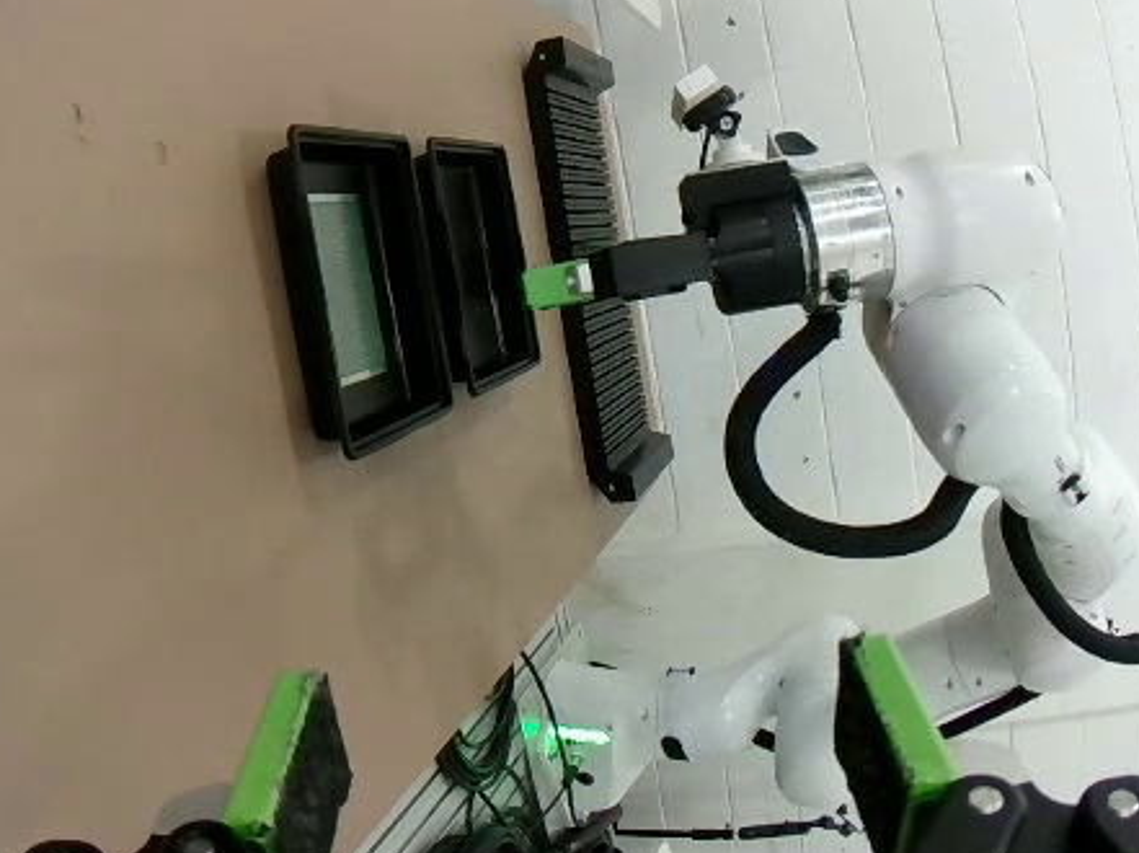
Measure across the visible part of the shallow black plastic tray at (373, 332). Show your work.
Real span ≈ 19.1 cm
Edge pixels: (332, 131), (387, 444)
Span in the image = √((387 − 332)² + (444 − 131)²) = 318 px
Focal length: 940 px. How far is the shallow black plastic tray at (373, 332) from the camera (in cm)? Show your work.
Depth = focal length × real span / span in the image = 940 × 19.1 / 318 = 56.5 cm
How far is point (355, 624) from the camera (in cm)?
53.5
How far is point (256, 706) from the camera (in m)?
0.438
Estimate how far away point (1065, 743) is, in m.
2.042
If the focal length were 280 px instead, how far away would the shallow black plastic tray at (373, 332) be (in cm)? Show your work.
Depth = focal length × real span / span in the image = 280 × 19.1 / 318 = 16.8 cm
